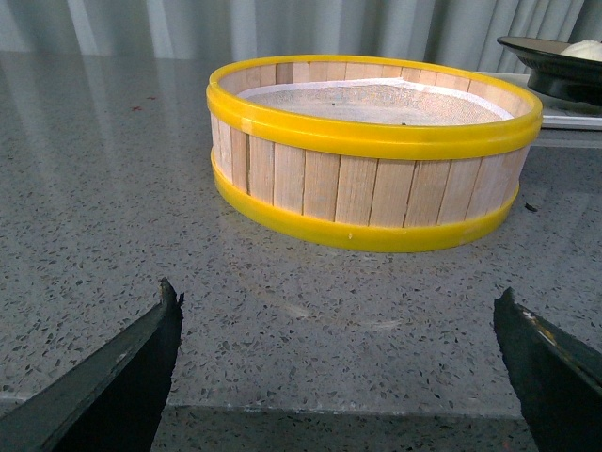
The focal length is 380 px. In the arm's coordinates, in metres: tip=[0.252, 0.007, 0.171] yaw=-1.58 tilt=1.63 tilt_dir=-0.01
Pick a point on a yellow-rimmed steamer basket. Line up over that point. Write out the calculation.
Yellow-rimmed steamer basket: at (335, 183)
Going straight down, the gripper lands at: (324, 421)
Gap right in the picture ≈ 0.008 m
Gap up in the picture ≈ 0.093 m
Picture right, in the arm's axes = (cos(yaw), sin(yaw)) = (cos(-1.58), sin(-1.58)) = (-0.009, -1.000)
Picture up, in the arm's axes = (-sin(yaw), cos(yaw)) = (1.000, -0.009)
Move = gap right × picture right + gap up × picture up = 0.008 × (-0.009, -1.000) + 0.093 × (1.000, -0.009) = (0.093, -0.009) m
Target = tip + move = (0.252, 0.007) + (0.093, -0.009) = (0.345, -0.002) m
Distance to move = √(0.093² + (-0.009)²) = 0.093 m
Lined up before moving (within 0.02 m)? 0.093 ≥ 0.02, so no
